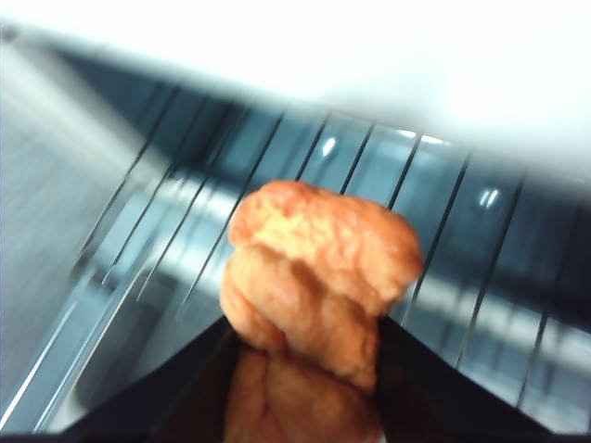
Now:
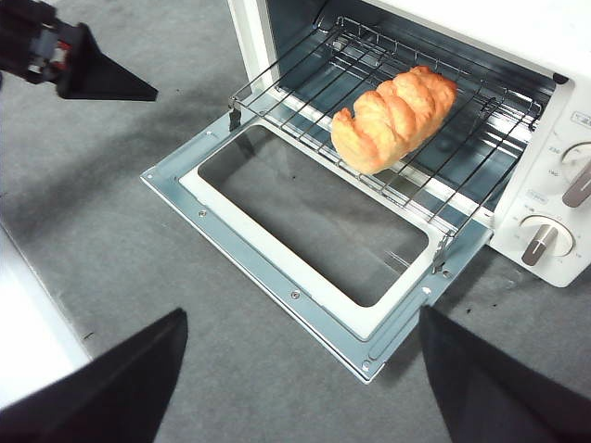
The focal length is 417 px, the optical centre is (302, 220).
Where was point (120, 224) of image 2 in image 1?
out of view
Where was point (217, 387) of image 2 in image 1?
out of view
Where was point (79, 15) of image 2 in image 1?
out of view
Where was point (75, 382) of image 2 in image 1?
on the gripper
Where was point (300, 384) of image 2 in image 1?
out of view
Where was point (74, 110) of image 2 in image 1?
out of view
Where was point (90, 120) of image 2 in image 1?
out of view
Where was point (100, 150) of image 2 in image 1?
out of view
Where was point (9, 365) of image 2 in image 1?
out of view
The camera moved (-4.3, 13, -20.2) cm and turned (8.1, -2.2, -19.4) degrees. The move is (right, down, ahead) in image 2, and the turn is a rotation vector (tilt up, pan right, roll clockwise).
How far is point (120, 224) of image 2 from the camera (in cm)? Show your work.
In image 1: out of view, so can't triangulate
Estimated depth: about 44.4 cm
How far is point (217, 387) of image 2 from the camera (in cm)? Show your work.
In image 1: out of view, so can't triangulate
Estimated depth: about 34.5 cm
